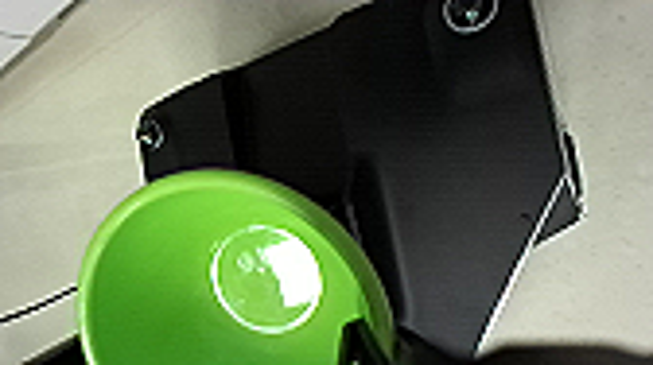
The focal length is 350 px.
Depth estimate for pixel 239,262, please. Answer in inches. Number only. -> 6.8
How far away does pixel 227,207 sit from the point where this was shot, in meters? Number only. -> 0.157
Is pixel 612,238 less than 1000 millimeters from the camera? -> yes
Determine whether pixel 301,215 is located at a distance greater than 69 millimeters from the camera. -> yes
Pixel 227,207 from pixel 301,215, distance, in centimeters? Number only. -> 4.3
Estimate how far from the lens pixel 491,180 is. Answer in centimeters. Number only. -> 38.1
